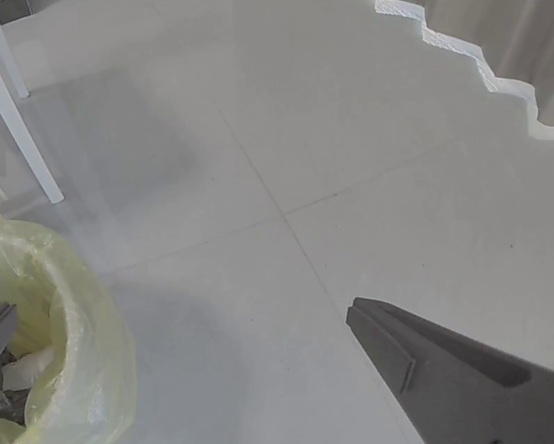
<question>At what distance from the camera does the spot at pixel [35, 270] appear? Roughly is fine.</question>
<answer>33 cm</answer>
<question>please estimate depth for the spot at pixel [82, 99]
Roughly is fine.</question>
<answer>80 cm</answer>
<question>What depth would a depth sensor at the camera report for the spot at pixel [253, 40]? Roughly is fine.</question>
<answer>102 cm</answer>
